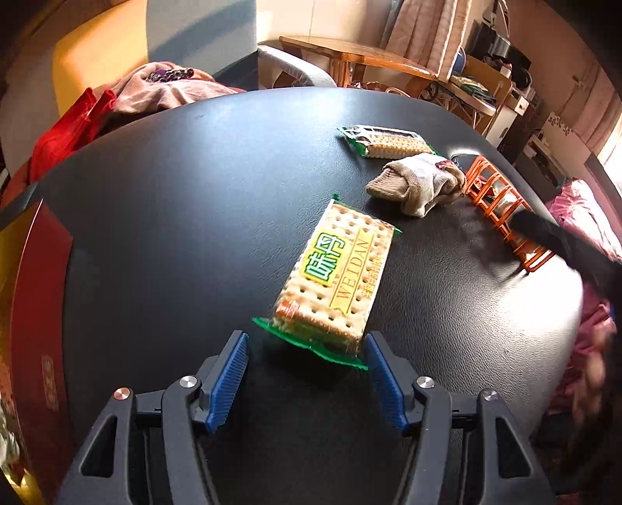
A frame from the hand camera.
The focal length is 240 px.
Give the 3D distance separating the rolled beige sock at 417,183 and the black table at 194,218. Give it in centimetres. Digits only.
17.2

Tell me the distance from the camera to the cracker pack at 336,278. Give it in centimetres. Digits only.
12.3

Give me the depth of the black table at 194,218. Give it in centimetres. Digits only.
16.2

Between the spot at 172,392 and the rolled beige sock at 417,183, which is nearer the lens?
spot at 172,392

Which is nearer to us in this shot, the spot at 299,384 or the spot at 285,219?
spot at 299,384

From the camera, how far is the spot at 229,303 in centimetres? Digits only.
13.5

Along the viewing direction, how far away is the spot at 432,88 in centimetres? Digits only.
99.1

